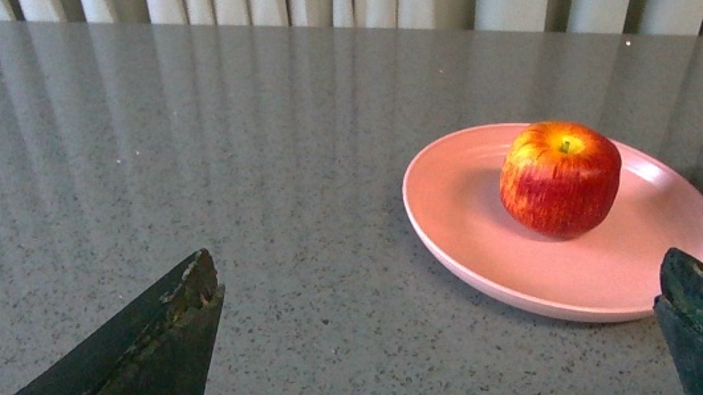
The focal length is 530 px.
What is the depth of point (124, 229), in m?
0.347
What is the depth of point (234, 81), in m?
0.569
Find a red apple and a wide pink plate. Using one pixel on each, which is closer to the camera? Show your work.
Red apple: pixel (561, 178), depth ~ 30.0 cm
Wide pink plate: pixel (462, 206), depth ~ 36.4 cm
Compare the depths: 30.0 < 36.4
Closer to the camera: red apple
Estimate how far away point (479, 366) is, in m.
0.257
